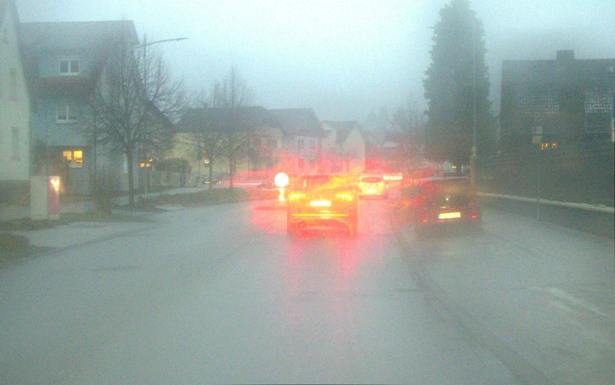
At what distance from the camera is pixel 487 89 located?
59.3 m

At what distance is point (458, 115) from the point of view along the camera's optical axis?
59.6 meters

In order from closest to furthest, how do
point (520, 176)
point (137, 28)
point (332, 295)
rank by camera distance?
point (332, 295)
point (520, 176)
point (137, 28)

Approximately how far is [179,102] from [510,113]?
567 inches

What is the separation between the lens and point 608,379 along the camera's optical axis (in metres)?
8.04

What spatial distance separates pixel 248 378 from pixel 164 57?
42.1 metres

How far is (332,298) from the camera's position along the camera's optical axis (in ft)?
46.1

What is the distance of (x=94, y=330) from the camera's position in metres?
10.9

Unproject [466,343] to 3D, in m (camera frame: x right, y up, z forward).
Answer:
(1.52, -1.45, 10.40)

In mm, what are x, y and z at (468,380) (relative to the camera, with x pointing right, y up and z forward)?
(1261, -1480, 8513)

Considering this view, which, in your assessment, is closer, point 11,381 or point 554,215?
point 11,381

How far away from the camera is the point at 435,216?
87.1 ft

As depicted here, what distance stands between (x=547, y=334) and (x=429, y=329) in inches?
48.8

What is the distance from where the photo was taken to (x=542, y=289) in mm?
14907

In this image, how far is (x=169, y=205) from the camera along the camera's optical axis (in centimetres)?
5468

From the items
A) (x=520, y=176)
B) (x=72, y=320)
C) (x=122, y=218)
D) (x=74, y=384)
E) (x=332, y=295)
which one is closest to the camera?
(x=74, y=384)

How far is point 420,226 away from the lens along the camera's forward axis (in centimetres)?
2663

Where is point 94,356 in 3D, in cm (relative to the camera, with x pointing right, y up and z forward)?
(-179, -142, 932)

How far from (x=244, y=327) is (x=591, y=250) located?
467 inches

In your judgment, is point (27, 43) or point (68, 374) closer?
point (68, 374)

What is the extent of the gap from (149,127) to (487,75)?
20.4 metres

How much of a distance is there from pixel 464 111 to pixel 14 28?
23.9 m
